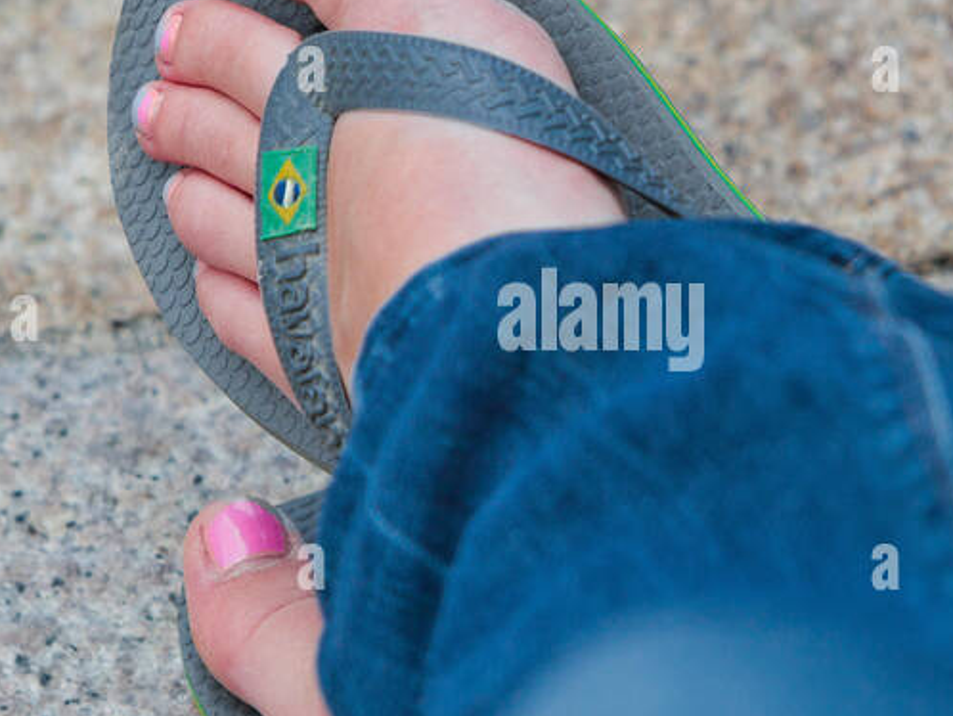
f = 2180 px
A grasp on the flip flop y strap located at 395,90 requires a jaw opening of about 7 cm.
